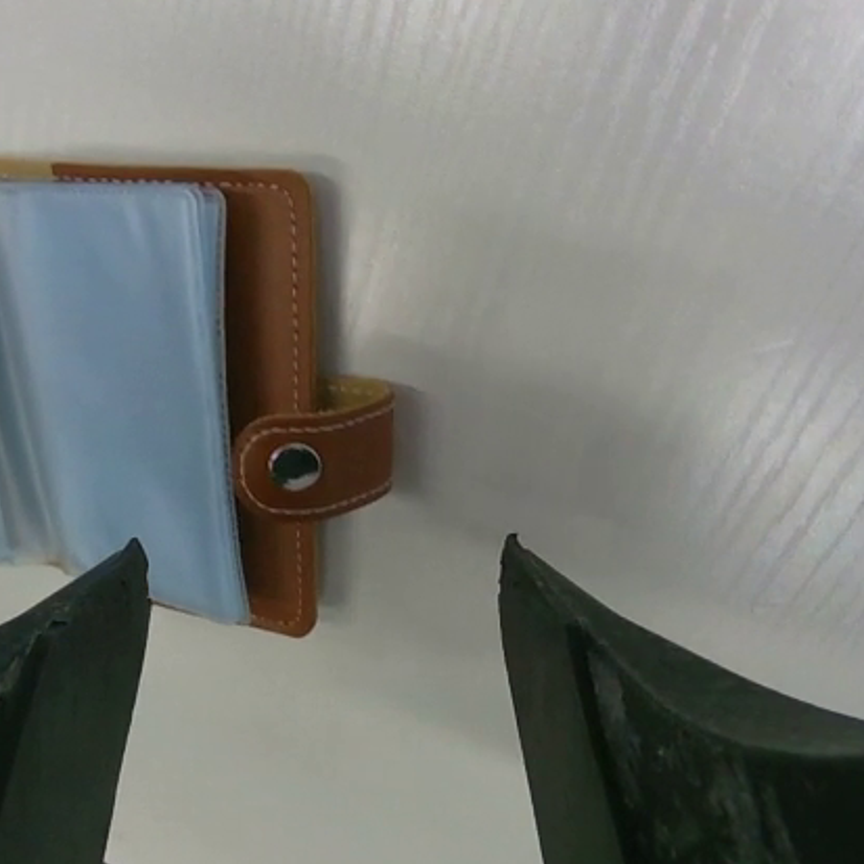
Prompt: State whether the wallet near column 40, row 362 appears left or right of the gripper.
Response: left

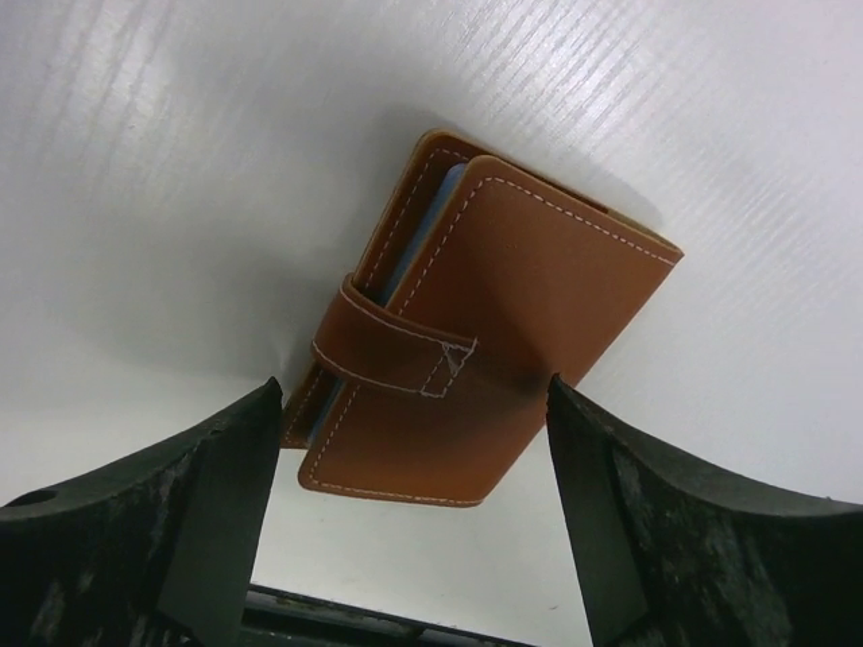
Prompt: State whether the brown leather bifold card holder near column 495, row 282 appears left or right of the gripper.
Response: right

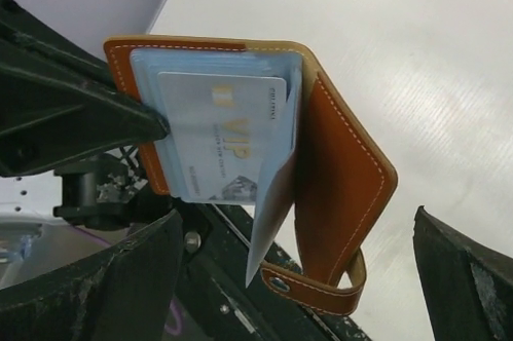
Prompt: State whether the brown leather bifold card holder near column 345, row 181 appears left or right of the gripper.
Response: right

